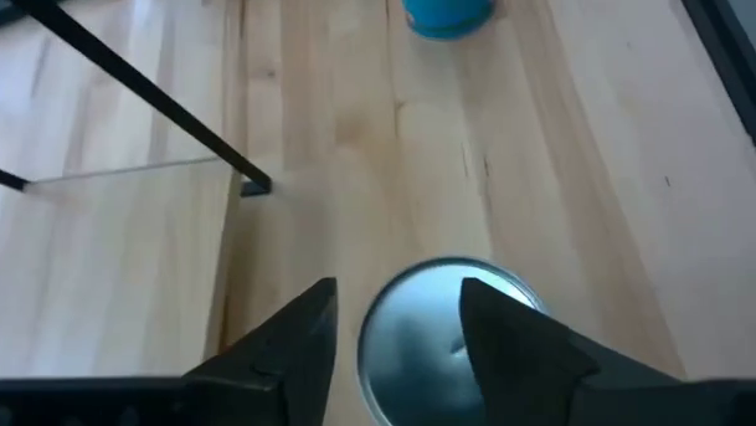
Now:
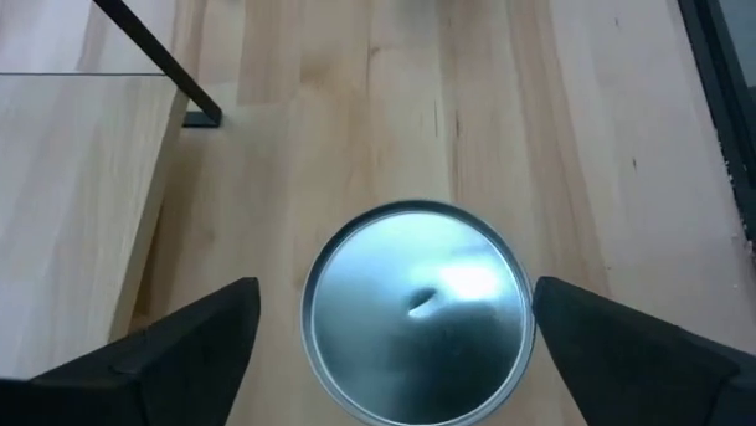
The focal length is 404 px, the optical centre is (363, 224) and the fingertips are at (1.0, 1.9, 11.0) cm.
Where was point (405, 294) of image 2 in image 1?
[443, 341]
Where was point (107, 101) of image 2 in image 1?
[176, 188]
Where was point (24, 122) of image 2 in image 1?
[113, 212]
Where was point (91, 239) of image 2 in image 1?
[175, 307]
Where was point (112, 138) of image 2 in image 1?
[183, 219]
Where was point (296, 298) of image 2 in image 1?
[352, 345]
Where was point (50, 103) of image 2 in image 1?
[132, 195]
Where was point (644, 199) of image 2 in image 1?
[684, 216]
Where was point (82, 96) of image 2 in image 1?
[156, 186]
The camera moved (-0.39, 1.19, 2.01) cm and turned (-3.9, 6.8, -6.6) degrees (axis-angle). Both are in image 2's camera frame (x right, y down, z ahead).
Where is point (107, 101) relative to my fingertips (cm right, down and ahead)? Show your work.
Match in image 1: (176, 188)
Lens distortion: small
Without the rotation = (176, 188) rotated by (3.9, -6.8, 6.6) degrees = (119, 131)
Disparity in y = 131 − 101 = 30 px
Pixels from centre = 131 − 224 = -93 px
Depth = (focal length × move down − pixels from centre × move ahead) / disparity = (404 × 1.19 − (-93) × 2.01) / 30 = (480.76 − (-186.93)) / 30 = 667.69 / 30 = 22.3 cm
Right of the camera ≈ -14.3 cm
Down from the camera ≈ -6.9 cm
From the fingertips = (right, down, depth) − fingertips = (-14.3, -6.9, 22.3) − (1.0, 1.9, 11.0) = (-15.3, -8.8, 11.3) cm
Is that point where the fingertips would close? no
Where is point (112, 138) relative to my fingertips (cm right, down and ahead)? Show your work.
Match in image 1: (183, 219)
Lens distortion: small
Without the rotation = (183, 219) rotated by (3.9, -6.8, 6.6) degrees = (125, 165)
Disparity in y = 165 − 138 = 27 px
Pixels from centre = 165 − 224 = -59 px
Depth = (focal length × move down − pixels from centre × move ahead) / disparity = (404 × 1.19 − (-59) × 2.01) / 27 = (480.76 − (-118.59)) / 27 = 599.35 / 27 = 22.2 cm
Right of the camera ≈ -14.0 cm
Down from the camera ≈ -4.8 cm
From the fingertips = (right, down, depth) − fingertips = (-14.0, -4.8, 22.2) − (1.0, 1.9, 11.0) = (-15.0, -6.7, 11.2) cm
Is that point where the fingertips would close? no
